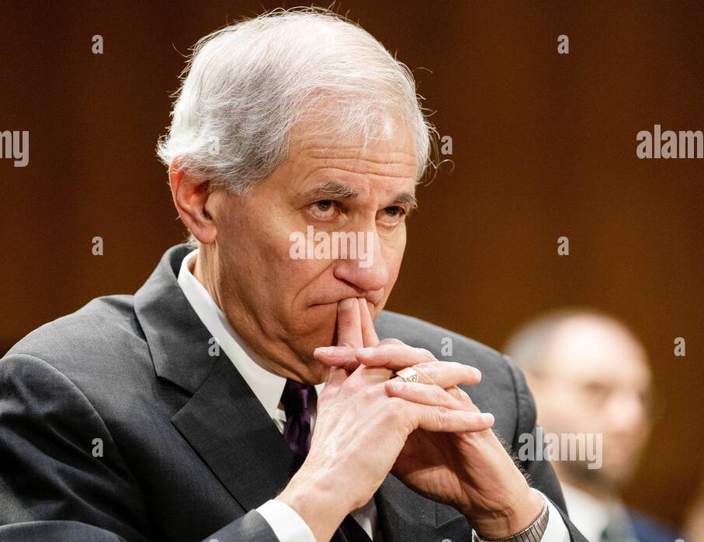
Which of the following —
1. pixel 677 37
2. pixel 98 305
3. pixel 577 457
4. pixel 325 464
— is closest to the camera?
pixel 325 464

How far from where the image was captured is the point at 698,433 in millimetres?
4511

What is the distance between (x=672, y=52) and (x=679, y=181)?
52 cm

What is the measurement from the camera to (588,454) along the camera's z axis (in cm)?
375

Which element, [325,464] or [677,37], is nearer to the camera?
[325,464]

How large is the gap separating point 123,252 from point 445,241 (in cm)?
126

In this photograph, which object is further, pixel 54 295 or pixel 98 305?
pixel 54 295

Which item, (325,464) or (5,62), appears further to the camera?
(5,62)

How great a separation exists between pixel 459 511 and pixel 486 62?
2665mm

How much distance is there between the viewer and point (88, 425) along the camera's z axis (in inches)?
73.7

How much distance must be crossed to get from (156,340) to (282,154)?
0.41 meters

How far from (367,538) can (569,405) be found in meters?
1.77

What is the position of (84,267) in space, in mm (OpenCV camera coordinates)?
(-922, -13, 3957)

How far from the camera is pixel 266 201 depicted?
6.74ft

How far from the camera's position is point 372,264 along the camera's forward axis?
2027mm

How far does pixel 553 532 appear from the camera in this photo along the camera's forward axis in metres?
2.02

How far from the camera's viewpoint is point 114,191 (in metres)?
4.04

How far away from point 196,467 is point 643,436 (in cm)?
251

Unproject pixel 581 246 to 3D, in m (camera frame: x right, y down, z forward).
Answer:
(0.88, -0.09, 4.46)

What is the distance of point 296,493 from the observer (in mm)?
1722

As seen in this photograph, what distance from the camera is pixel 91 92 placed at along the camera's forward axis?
4.04 metres

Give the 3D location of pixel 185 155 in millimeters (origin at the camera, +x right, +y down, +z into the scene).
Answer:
(-313, -218, 2175)

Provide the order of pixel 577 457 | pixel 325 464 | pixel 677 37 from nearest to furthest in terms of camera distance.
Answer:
1. pixel 325 464
2. pixel 577 457
3. pixel 677 37
